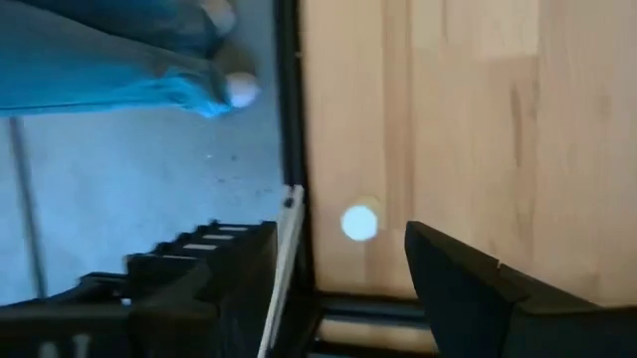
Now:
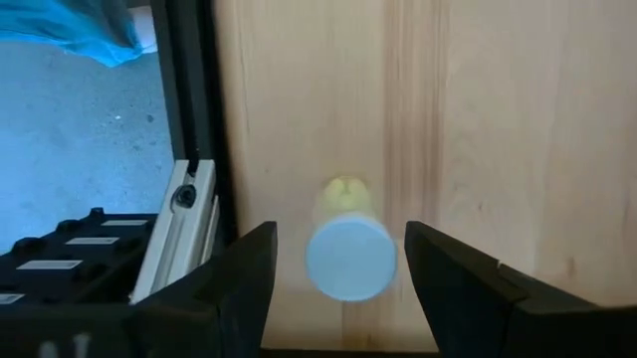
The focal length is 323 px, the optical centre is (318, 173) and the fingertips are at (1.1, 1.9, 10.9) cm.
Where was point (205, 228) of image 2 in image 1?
[297, 219]
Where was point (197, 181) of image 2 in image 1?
[294, 195]
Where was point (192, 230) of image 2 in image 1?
[292, 218]
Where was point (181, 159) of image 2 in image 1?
[287, 184]
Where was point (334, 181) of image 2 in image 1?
[362, 197]
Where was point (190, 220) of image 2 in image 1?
[291, 214]
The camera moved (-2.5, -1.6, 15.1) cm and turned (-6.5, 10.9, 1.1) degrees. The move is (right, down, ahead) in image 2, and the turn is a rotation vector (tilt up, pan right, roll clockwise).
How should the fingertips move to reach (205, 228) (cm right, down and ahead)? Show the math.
Match in image 1: (297, 219)
Lens distortion: small
Corrected for the turn = (297, 219) rotated by (6.5, -10.9, -1.1) degrees = (235, 184)
Shift in y = 184 - 228 = -44 px
Pixels from centre = 184 - 173 = 11 px
Depth = (focal length * move down - pixels from centre * move ahead) / shift = (323 * (-1.6) - 11 * 15.1) / (-44) = (-516.8 - 166.1) / (-44) = -682.9 / (-44) = 15.5 cm
Right of the camera = (x - centre x) * depth / focal length = (205 - 318) * 15.5 / 323 = -5.4 cm
Down from the camera = (y - centre y) * depth / focal length = (228 - 173) * 15.5 / 323 = 2.6 cm
From the fingertips = (right, down, depth) - fingertips = (-5.4, 2.6, 15.5) - (1.1, 1.9, 10.9) = (-6.5, 0.7, 4.6) cm
Between the fingers? no
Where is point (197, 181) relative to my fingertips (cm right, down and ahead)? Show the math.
Match in image 1: (294, 195)
Lens distortion: small
Corrected for the turn = (294, 195) rotated by (6.5, -10.9, -1.1) degrees = (231, 159)
Shift in x = 231 - 197 = 34 px
Pixels from centre = 231 - 318 = -87 px
Depth = (focal length * move right - pixels from centre * move ahead) / shift = (323 * (-2.5) - (-87) * 15.1) / 34 = (-807.5 - (-1313.7)) / 34 = 506.2 / 34 = 14.9 cm
Right of the camera = (x - centre x) * depth / focal length = (197 - 318) * 14.9 / 323 = -5.6 cm
Down from the camera = (y - centre y) * depth / focal length = (181 - 173) * 14.9 / 323 = 0.4 cm
From the fingertips = (right, down, depth) - fingertips = (-5.6, 0.4, 14.9) - (1.1, 1.9, 10.9) = (-6.7, -1.5, 4.0) cm
Between the fingers? no
